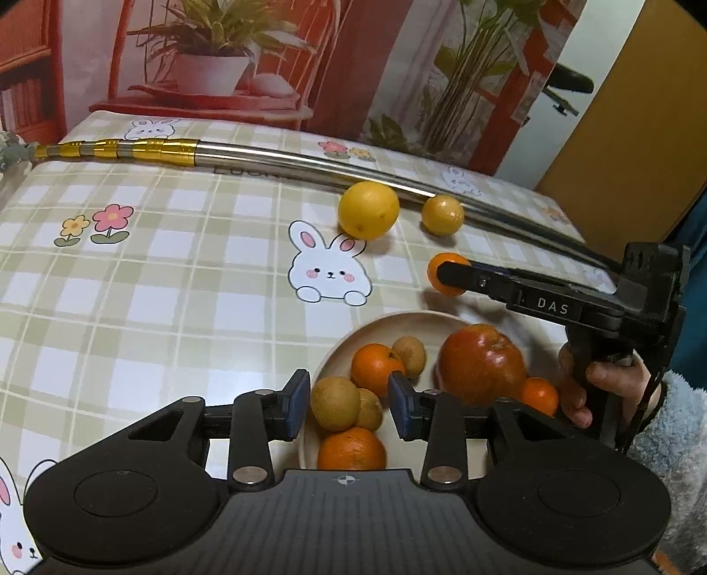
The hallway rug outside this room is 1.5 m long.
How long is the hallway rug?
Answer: 1.5 m
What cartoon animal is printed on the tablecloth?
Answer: A white rabbit
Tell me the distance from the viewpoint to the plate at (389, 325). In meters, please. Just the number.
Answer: 0.222
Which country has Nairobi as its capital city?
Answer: Kenya
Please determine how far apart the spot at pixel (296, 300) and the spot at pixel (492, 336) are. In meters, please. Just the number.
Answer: 0.139
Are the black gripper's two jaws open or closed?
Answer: The two jaws are open, with a gap between them.
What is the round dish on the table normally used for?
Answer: It is normally used for holding or serving food.
